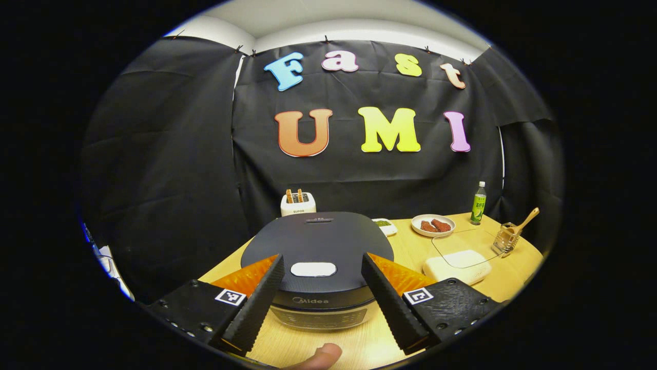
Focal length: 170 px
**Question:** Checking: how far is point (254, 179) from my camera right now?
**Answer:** ~86.7cm

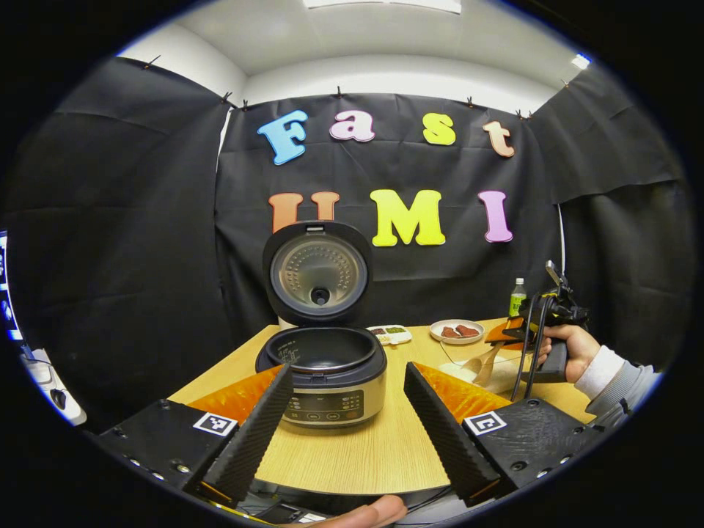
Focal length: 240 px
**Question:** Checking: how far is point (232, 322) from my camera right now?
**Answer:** ~99.1cm

